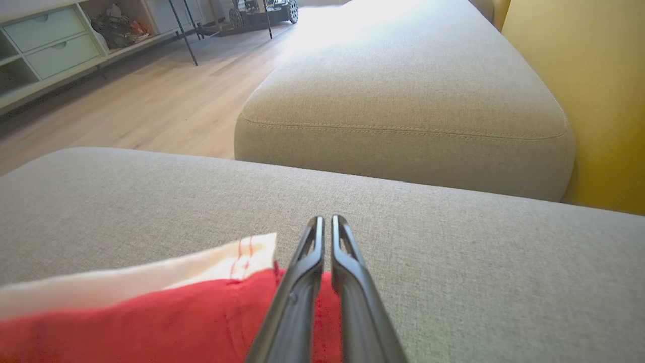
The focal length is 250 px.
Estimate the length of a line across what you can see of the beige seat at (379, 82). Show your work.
True span ≈ 55.4 cm
Edge pixels: (275, 69), (559, 106)
Span in the image = √((559 - 275)² + (106 - 69)²) = 286 px
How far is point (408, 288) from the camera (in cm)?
16.9
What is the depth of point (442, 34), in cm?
67.8
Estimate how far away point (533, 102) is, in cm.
41.0
